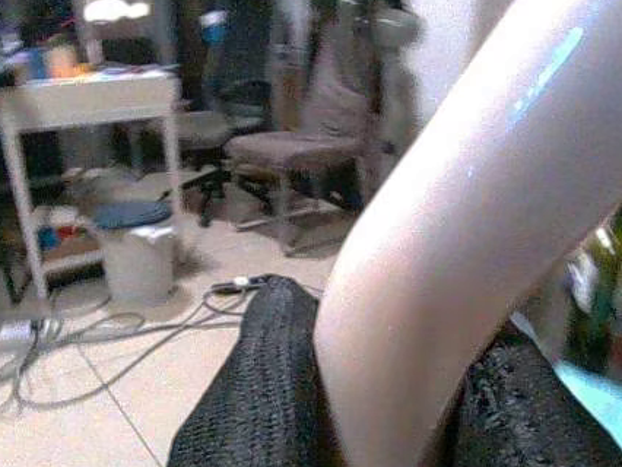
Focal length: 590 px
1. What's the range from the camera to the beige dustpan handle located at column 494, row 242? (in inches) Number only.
2.5
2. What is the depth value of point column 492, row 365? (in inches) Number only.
2.8
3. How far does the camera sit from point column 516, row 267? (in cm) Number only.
6.5
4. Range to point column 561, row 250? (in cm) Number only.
6.6
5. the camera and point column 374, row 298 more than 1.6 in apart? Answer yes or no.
yes
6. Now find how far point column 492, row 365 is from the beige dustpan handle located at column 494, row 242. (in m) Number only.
0.016
